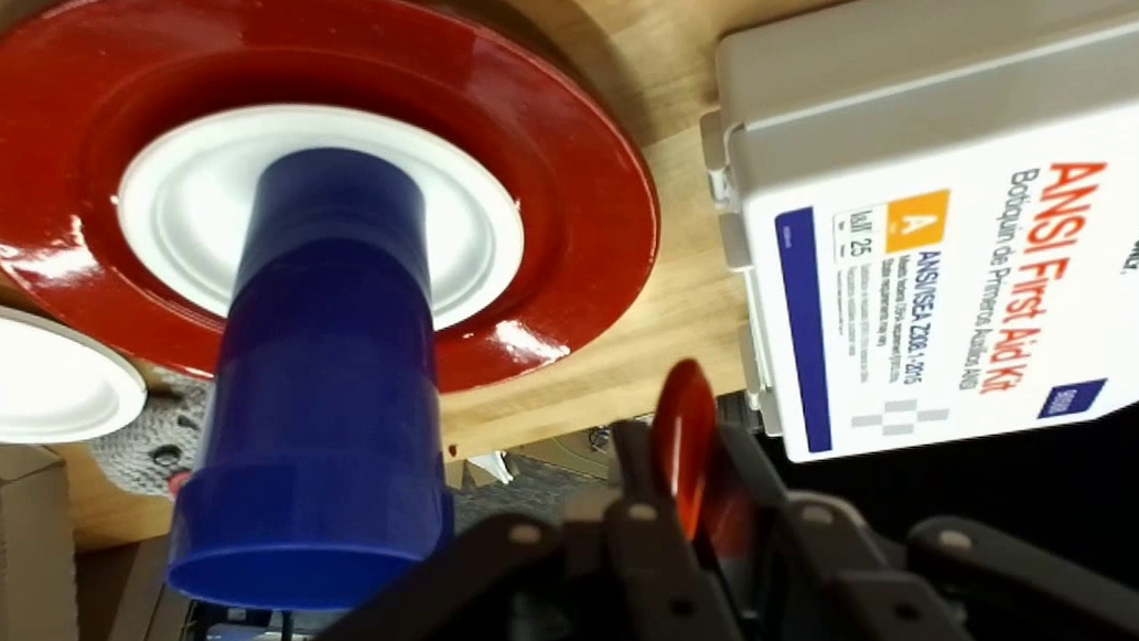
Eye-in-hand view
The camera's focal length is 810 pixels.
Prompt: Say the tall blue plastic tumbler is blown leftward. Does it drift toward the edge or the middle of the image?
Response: The edge

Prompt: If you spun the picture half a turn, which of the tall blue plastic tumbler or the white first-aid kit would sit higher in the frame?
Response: The tall blue plastic tumbler

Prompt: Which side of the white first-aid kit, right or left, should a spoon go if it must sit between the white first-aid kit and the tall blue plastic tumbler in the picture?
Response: Left

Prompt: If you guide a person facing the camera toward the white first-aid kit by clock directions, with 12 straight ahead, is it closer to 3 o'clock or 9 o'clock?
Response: 9 o'clock

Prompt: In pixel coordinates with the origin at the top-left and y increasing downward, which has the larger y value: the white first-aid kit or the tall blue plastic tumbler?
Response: The tall blue plastic tumbler

